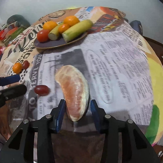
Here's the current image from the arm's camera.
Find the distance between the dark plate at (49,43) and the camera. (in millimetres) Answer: 219 mm.
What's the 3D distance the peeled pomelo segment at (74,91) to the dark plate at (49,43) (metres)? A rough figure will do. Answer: 0.19 m.
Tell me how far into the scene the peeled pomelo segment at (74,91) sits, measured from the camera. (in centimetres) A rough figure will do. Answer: 11 cm.
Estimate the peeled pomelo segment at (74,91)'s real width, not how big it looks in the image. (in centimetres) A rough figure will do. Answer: 4 cm.
